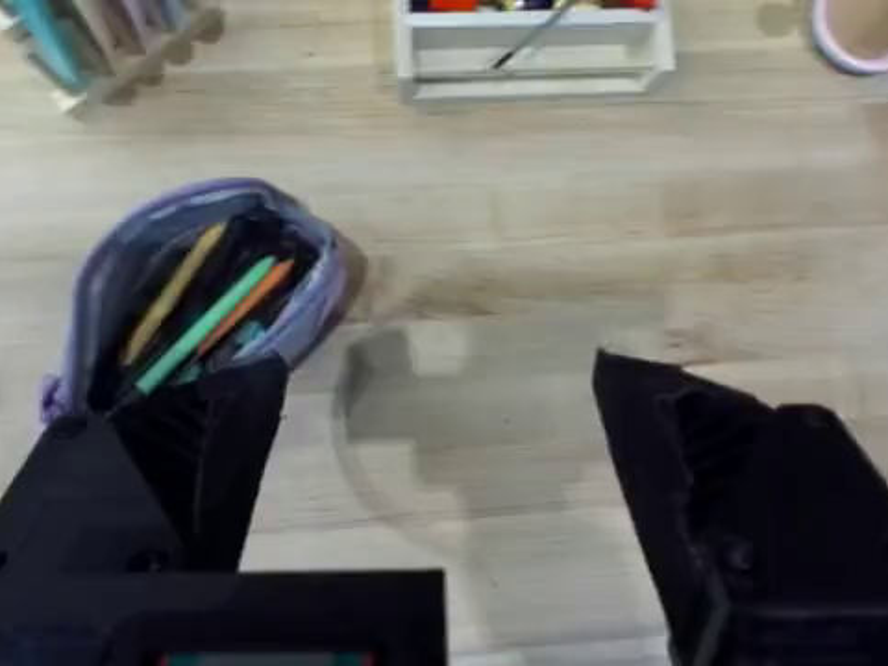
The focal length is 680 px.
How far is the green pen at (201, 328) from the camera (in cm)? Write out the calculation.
Actual span ~ 11.4 cm
Endpoints: (138, 392), (273, 257)
Span in pixels = sqrt((273 - 138)**2 + (392 - 257)**2) = 191 px
Distance from the camera = focal length * actual span / span in pixels = 680 * 11.4 / 191 = 40.6 cm
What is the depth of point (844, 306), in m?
0.483
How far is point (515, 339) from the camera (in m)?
0.467
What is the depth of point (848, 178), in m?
0.492
